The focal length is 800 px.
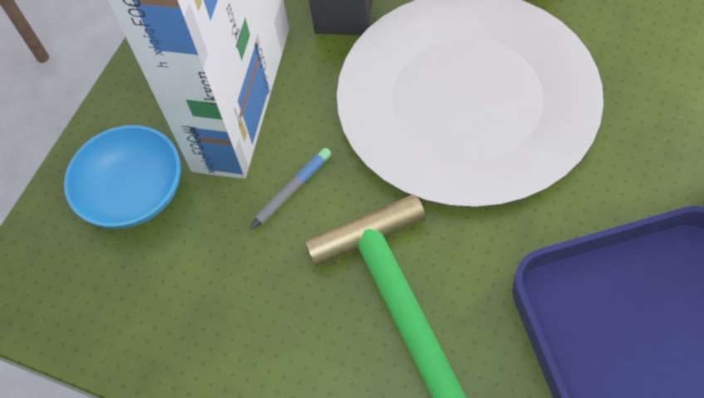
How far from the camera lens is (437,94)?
2.661 feet

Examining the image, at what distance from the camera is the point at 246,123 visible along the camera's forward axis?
0.76 meters

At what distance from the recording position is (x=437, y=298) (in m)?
0.71

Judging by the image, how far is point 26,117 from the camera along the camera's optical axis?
66.53 inches

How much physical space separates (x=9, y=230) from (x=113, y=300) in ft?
0.45

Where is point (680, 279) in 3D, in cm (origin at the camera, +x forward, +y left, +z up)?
(69.8, -28.6, -7.1)

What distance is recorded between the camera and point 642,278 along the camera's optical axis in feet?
2.30

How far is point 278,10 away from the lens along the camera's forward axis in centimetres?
82.0

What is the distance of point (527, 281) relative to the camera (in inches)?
27.87

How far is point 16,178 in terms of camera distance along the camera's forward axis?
63.65 inches

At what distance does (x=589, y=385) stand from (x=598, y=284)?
0.09m

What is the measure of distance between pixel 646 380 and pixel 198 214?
42.6 cm

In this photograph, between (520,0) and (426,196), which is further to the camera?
(520,0)

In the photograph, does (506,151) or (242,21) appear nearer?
(242,21)

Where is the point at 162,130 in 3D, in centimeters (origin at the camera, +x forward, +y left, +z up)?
(81.9, 19.4, 7.0)

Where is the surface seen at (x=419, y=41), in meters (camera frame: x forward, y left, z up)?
(0.842, -0.071, 0.165)

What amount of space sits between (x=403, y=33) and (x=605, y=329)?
1.201ft

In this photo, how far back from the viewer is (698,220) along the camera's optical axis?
71.3cm

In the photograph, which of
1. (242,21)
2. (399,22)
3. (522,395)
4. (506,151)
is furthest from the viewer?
(399,22)

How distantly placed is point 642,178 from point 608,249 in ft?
0.28

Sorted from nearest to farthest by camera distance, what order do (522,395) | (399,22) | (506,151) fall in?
1. (522,395)
2. (506,151)
3. (399,22)

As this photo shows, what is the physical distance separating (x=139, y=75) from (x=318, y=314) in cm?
34.0

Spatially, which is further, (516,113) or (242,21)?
(516,113)
